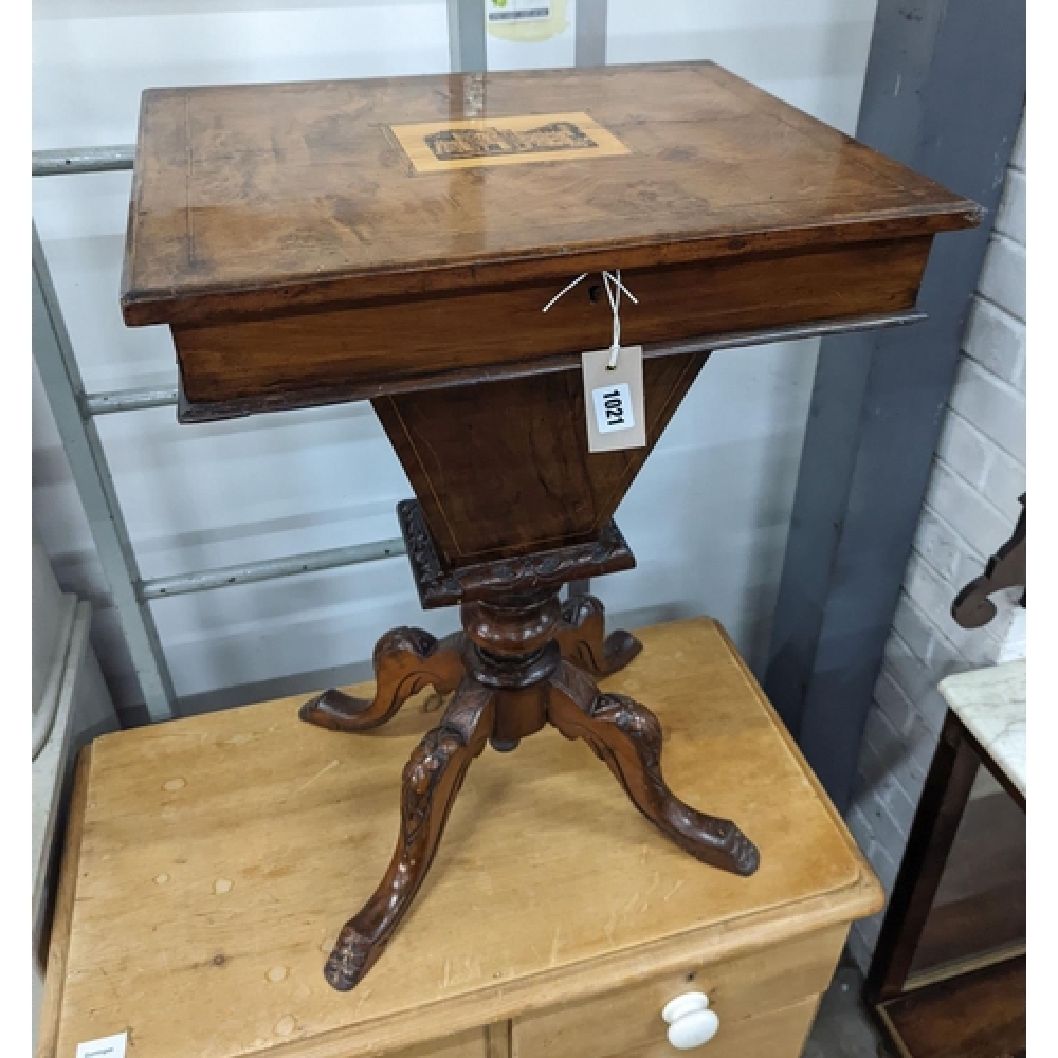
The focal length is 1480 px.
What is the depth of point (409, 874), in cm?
135.1
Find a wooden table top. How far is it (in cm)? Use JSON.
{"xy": [483, 189], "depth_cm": 106.9}
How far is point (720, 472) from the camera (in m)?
1.836
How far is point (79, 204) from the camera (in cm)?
141.0
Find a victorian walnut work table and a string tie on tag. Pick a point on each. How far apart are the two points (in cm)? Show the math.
Victorian walnut work table: at (489, 369), depth ~ 104.8 cm
String tie on tag: at (614, 305), depth ~ 103.6 cm
Offset in the image plane ~ 9.8 cm
Depth offset = 104.8 - 103.6 = 1.2 cm
Straight-line distance = sqrt(offset in the image plane**2 + depth offset**2) = sqrt(9.8**2 + 1.2**2) = 9.9 cm
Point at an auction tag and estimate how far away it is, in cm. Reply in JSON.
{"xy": [614, 400], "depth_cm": 108.5}
